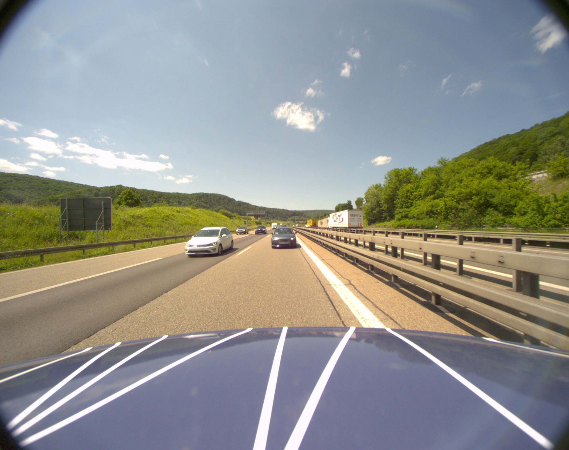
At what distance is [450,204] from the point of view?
2692 cm

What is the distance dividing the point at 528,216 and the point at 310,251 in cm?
2317

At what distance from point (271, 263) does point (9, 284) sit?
8.89 meters

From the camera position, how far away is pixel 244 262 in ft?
30.5

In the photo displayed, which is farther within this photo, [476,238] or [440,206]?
[440,206]

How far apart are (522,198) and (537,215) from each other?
3.73 metres

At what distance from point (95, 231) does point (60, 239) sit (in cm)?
201

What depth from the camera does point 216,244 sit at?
1062cm

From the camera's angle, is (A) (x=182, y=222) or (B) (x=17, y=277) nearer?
(B) (x=17, y=277)

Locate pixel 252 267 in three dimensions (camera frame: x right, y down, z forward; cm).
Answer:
(-134, 163, 799)

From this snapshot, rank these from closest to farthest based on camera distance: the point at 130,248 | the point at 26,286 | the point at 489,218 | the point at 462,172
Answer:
the point at 26,286
the point at 130,248
the point at 489,218
the point at 462,172

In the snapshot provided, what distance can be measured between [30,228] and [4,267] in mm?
7169

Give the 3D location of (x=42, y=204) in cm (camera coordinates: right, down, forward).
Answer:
(-2042, -193, 1681)

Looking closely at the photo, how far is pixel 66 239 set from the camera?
14.7 m

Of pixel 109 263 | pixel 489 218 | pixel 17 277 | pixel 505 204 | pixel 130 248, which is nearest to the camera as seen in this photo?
pixel 17 277

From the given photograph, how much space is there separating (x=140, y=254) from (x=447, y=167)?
1977 inches

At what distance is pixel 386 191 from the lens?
1819 inches

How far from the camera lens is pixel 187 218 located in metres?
37.2

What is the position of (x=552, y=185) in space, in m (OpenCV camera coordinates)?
(33.57, -5.22, 25.12)

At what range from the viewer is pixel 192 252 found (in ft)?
32.5

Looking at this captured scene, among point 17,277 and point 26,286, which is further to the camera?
point 17,277

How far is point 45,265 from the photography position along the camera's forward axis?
31.8 ft

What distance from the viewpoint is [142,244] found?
16.7 meters
